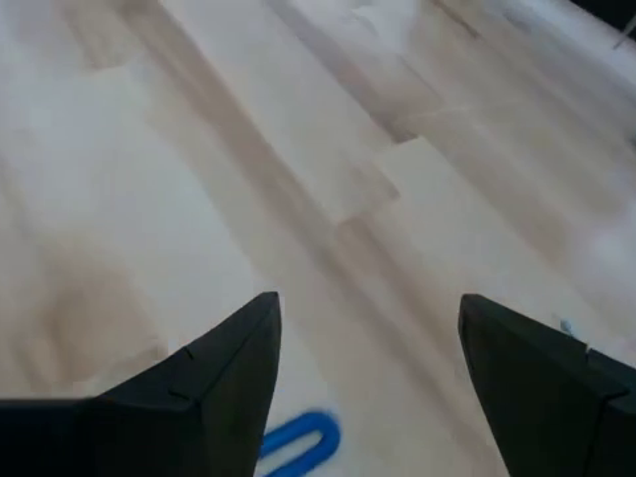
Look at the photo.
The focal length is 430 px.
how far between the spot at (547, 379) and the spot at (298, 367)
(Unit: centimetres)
11.3 centimetres
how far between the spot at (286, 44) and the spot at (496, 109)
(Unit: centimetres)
14.9 centimetres
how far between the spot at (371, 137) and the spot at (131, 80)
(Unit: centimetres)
14.1 centimetres
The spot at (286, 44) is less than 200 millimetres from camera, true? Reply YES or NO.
NO
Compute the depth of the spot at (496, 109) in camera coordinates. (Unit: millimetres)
289 millimetres
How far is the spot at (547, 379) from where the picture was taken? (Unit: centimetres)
6.8 centimetres
